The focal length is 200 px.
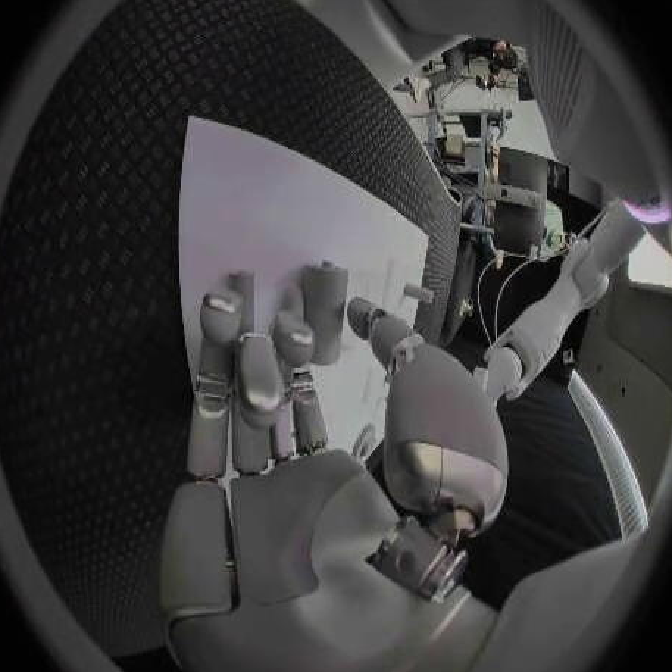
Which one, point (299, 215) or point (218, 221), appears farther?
point (299, 215)

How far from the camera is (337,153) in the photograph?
0.141m

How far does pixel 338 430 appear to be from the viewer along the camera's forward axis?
0.857 ft

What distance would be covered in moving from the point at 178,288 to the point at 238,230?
0.146ft

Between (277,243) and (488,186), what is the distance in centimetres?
130.3

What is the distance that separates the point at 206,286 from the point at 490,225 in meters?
1.365

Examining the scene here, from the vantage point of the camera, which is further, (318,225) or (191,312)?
(318,225)

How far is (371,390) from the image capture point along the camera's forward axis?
0.301m

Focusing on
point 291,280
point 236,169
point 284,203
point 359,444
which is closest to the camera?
point 236,169

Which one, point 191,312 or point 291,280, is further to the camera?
point 291,280

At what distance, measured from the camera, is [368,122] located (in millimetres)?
155

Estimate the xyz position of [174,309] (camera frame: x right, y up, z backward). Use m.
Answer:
(-0.091, 0.012, -0.089)

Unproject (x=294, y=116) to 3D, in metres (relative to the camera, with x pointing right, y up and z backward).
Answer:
(-0.028, 0.124, -0.105)

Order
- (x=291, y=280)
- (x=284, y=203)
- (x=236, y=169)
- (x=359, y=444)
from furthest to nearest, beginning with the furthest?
(x=359, y=444)
(x=291, y=280)
(x=284, y=203)
(x=236, y=169)

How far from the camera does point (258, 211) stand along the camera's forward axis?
10.8 centimetres

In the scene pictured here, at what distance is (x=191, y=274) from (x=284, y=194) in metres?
0.072

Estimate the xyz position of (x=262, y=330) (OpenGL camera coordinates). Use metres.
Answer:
(-0.051, 0.003, -0.133)

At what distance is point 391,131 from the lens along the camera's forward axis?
0.612 feet

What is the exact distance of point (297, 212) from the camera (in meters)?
0.129

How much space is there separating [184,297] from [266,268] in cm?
5.5

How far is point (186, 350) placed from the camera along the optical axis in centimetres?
9.9

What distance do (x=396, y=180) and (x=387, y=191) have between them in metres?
0.029

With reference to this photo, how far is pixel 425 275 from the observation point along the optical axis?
0.374 metres
